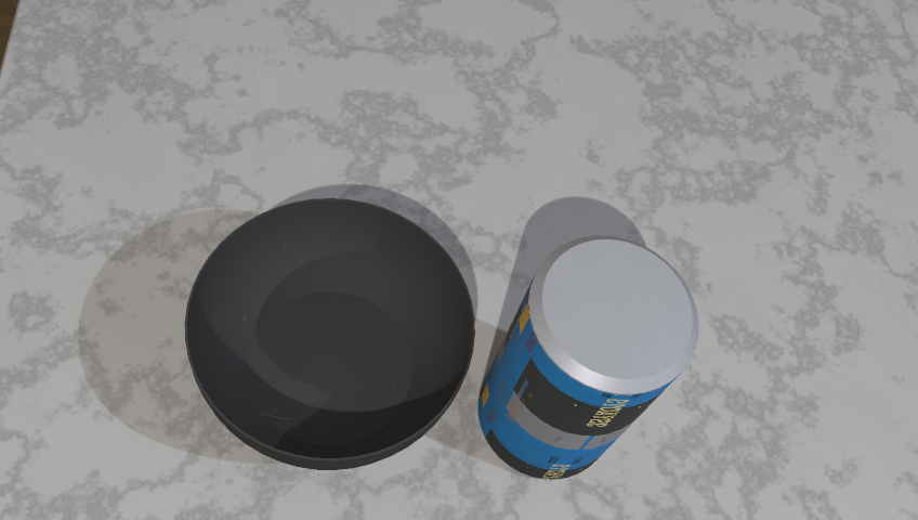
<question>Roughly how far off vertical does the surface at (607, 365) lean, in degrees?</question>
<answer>90</answer>
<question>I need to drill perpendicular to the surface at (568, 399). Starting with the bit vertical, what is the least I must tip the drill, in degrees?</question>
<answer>90</answer>
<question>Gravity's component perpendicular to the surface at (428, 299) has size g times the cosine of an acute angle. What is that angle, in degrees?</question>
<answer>62</answer>
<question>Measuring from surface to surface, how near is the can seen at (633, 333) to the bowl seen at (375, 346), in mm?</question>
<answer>11</answer>
